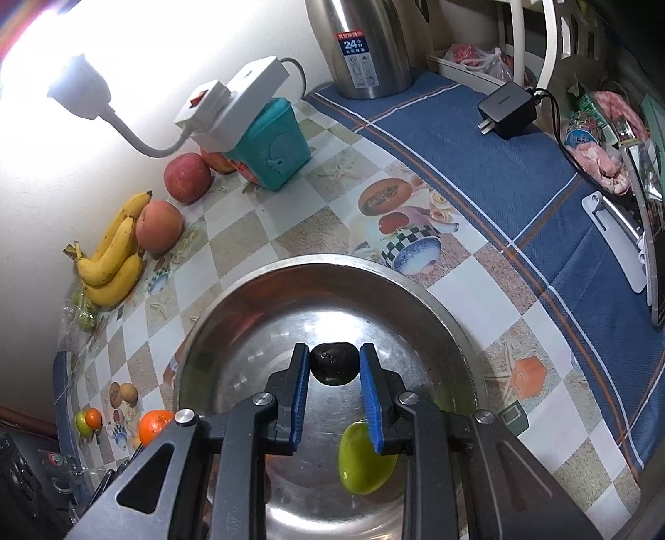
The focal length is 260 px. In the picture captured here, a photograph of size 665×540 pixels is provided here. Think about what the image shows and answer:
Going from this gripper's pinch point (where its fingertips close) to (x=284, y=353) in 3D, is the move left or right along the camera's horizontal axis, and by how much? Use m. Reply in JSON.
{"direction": "left", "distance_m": 0.038}

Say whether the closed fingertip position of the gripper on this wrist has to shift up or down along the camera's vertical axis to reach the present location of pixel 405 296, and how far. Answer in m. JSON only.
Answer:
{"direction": "up", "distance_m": 0.030}

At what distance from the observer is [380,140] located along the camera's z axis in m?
0.254

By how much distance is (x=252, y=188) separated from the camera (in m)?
0.289

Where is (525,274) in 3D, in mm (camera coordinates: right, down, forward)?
(151, -8, 156)

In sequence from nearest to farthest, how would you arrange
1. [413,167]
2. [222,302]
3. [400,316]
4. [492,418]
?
[492,418] < [400,316] < [222,302] < [413,167]

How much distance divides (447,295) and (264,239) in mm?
176

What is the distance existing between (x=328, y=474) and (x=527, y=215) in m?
0.267

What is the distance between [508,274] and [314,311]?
155mm

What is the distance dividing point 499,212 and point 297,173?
0.715 feet

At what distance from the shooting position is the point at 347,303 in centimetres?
18.8

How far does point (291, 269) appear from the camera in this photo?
185 millimetres

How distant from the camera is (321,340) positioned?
0.625 feet

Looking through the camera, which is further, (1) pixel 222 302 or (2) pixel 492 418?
(1) pixel 222 302

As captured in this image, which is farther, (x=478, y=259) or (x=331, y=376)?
(x=478, y=259)

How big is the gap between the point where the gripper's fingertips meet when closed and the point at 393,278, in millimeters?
62

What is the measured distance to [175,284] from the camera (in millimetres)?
270

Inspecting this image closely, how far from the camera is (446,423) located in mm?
69

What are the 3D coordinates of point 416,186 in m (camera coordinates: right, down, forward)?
(0.079, -0.092, 0.213)

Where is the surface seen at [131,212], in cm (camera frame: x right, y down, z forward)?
(-30.0, -11.0, 28.5)

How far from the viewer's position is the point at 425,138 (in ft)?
0.775

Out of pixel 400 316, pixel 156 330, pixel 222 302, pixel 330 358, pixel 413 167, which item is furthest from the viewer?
pixel 156 330

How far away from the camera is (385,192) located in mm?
222

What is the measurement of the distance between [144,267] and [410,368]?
1.286 ft

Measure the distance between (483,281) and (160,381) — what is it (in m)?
0.332

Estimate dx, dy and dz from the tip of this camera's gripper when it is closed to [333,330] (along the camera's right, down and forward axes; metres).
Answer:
(0.001, -0.003, 0.061)

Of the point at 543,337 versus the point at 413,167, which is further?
the point at 413,167
